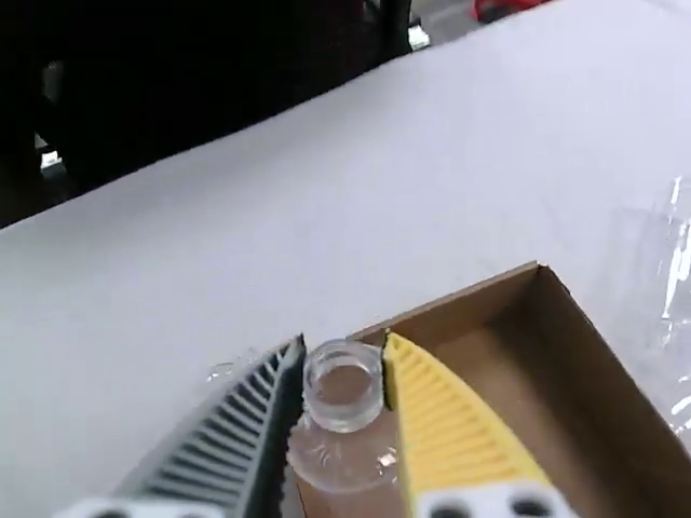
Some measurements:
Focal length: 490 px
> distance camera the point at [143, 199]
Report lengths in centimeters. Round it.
Approx. 38 cm
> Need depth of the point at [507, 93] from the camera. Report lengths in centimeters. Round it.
Approx. 41 cm
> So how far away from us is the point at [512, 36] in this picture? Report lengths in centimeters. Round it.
Approx. 46 cm
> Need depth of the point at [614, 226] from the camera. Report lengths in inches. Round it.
Approx. 13 in
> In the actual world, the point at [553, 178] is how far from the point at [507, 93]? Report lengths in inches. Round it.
Approx. 4 in
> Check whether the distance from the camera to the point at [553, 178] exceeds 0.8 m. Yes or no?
No
